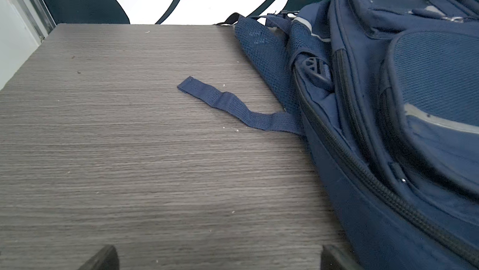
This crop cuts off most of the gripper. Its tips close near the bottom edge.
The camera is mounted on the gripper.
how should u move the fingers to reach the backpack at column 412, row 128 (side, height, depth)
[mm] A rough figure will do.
right by 131 mm, up by 33 mm, forward by 65 mm
